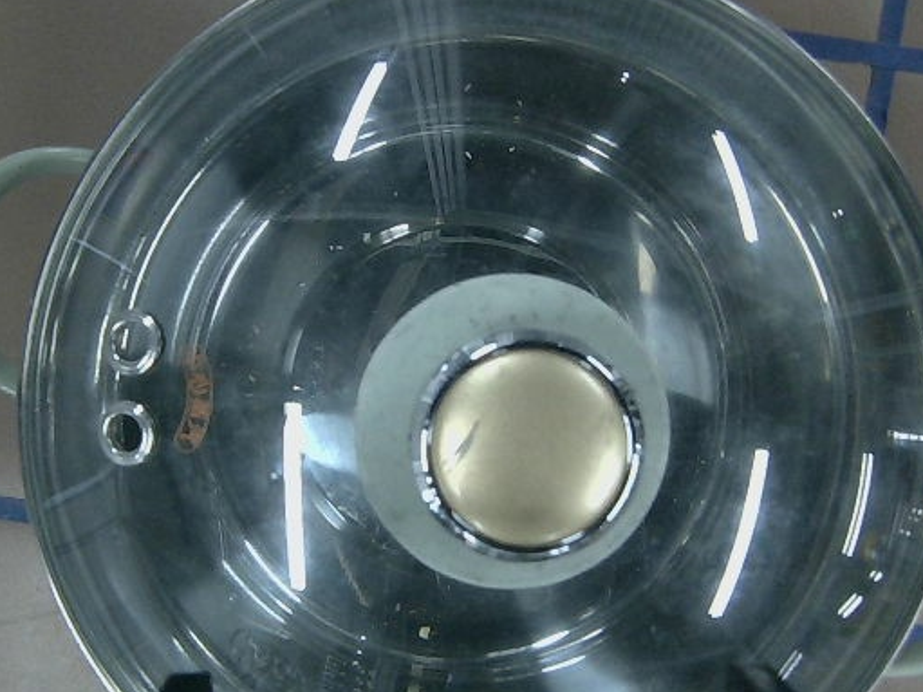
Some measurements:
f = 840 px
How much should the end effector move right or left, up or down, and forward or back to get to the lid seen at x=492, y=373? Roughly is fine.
Right 0.00 metres / up 0.06 metres / back 0.00 metres

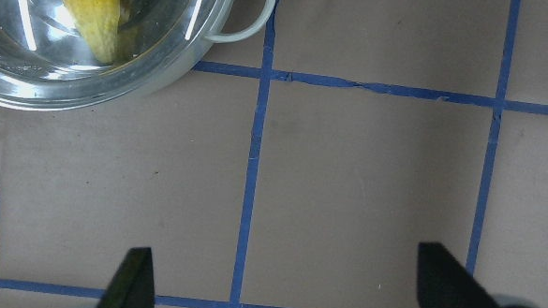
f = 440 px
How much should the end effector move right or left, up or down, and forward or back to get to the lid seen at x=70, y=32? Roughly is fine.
Left 0.16 metres / up 0.09 metres / forward 0.20 metres

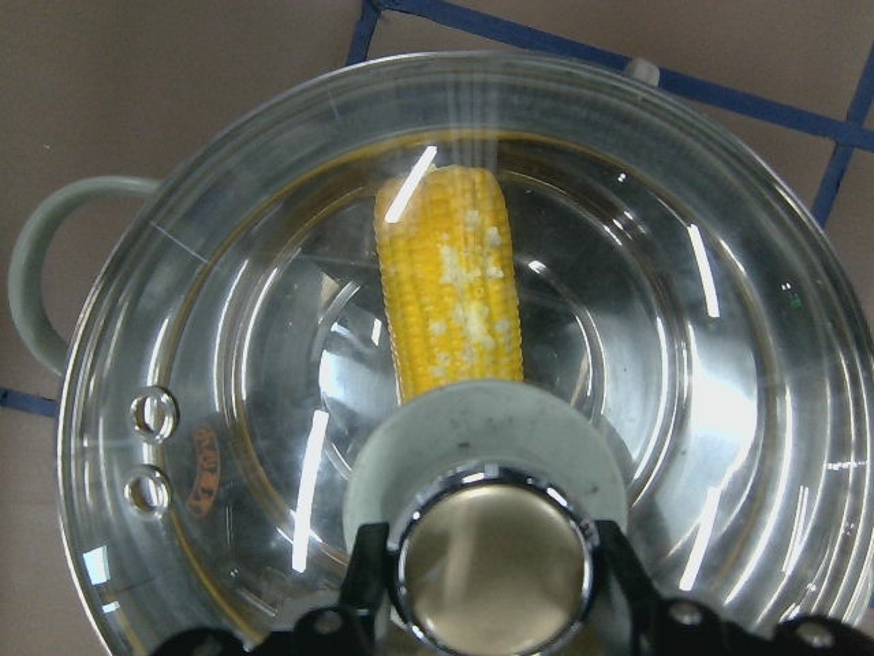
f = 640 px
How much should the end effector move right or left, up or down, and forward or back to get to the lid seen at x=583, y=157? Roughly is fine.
Right 0.03 metres / up 0.11 metres / forward 0.05 metres

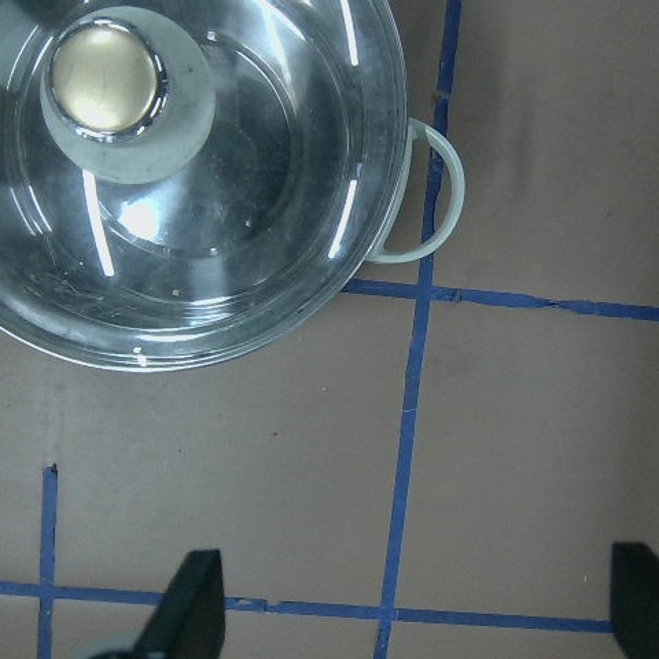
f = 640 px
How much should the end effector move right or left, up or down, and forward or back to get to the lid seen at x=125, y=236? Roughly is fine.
Left 0.14 metres / up 0.09 metres / forward 0.20 metres

